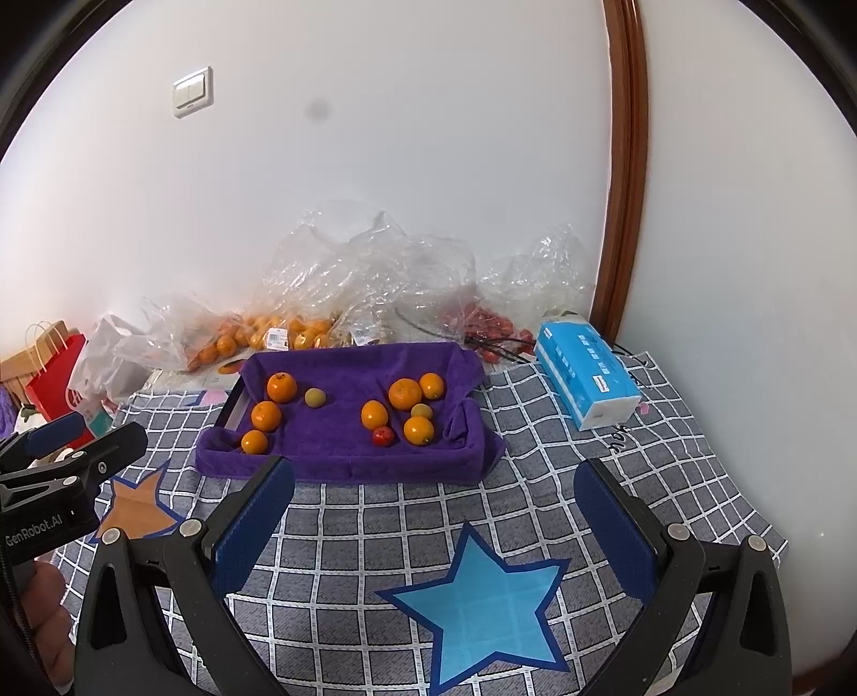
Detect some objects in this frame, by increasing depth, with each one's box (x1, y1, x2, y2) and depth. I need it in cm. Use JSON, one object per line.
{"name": "orange fruit", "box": [241, 430, 268, 455], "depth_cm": 34.4}
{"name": "blue tissue pack", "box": [536, 316, 642, 431], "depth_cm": 35.4}
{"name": "orange fruit", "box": [403, 416, 434, 446], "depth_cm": 36.2}
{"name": "red tomato", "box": [372, 426, 396, 447], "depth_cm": 36.5}
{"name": "orange fruit", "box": [251, 400, 282, 432], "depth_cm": 37.5}
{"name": "purple towel", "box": [196, 343, 505, 484], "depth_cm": 38.1}
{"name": "orange fruit", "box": [360, 400, 389, 430], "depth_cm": 38.1}
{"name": "orange fruit", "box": [388, 378, 423, 411], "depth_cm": 40.5}
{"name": "orange fruit", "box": [266, 372, 298, 404], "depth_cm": 41.5}
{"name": "orange fruit", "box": [419, 373, 445, 400], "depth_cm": 42.2}
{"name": "clear plastic bag", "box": [115, 296, 249, 371], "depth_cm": 43.7}
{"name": "orange fruit", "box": [197, 343, 219, 365], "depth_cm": 50.6}
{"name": "orange fruit", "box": [294, 329, 318, 350], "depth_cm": 50.9}
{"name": "orange fruit", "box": [216, 334, 237, 358], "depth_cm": 52.0}
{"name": "orange fruit", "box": [234, 326, 251, 348], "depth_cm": 54.9}

